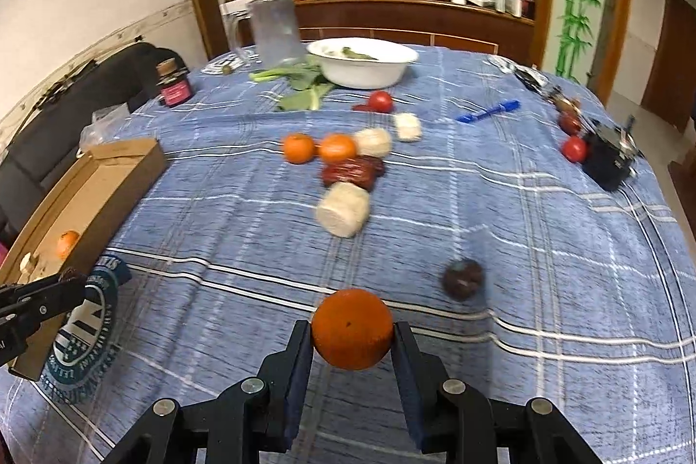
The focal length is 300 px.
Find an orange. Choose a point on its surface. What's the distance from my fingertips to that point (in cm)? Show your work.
Where the fingertips would meet: pixel (351, 333), depth ≈ 12.9 cm
Orange: pixel (352, 328), depth ≈ 10.5 cm
Ahead = object depth − fingertip depth = 10.5 − 12.9 = -2.4 cm
Right of the fingertips ≈ 0.0 cm
Down from the fingertips ≈ -0.9 cm
Distance = √(ahead² + right² + down²) = √((-2.4)² + 0.0² + (-0.9)²) = 2.6 cm
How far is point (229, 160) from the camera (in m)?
0.29
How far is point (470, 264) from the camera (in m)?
0.17
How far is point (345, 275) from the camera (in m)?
0.20
